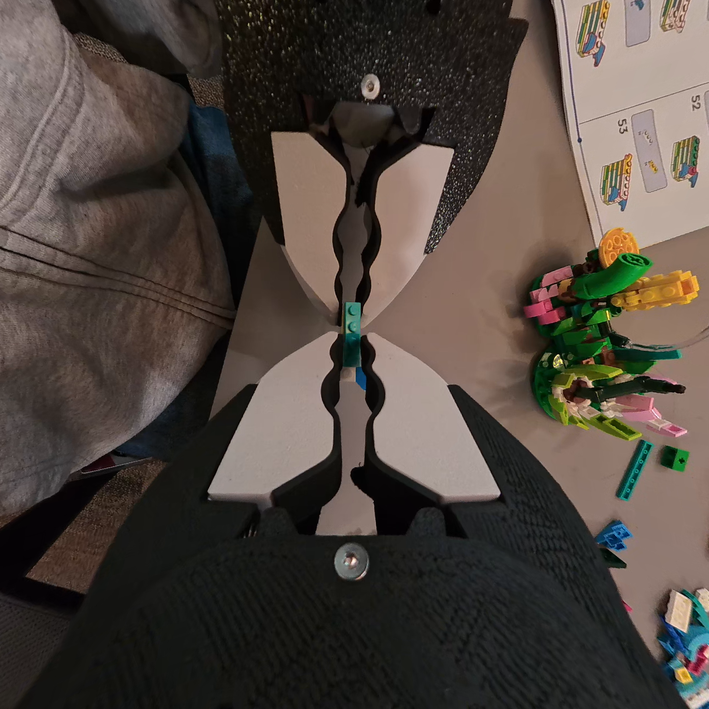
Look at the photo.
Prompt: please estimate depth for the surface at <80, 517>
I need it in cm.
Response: Looks like 89.8 centimetres.

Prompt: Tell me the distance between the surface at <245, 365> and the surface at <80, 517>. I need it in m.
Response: Roughly 1.135 metres in a straight line.

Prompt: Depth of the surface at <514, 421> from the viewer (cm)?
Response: Depth: 21.9 centimetres.

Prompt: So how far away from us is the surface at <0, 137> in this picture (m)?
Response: About 0.108 metres.

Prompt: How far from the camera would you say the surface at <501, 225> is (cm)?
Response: Looks like 20.9 centimetres.

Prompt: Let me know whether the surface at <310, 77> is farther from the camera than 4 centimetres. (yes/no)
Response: yes

